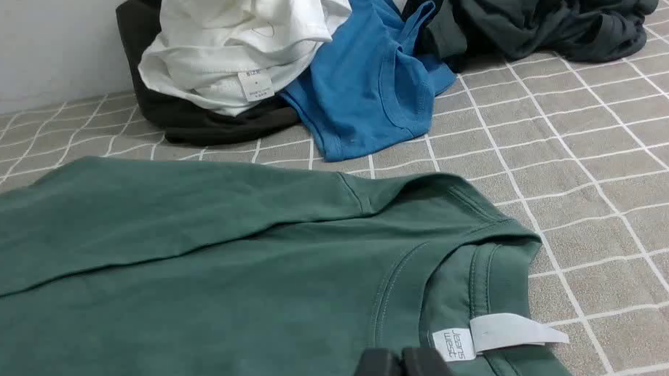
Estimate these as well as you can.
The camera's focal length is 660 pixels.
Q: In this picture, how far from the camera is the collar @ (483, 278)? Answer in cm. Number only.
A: 35.5
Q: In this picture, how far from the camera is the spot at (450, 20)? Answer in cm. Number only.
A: 60.0
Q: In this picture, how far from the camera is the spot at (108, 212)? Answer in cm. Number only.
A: 50.9
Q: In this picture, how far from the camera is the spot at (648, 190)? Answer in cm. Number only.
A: 41.8
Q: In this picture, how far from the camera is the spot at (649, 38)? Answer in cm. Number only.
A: 62.3
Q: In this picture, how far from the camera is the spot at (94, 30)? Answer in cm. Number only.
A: 74.8
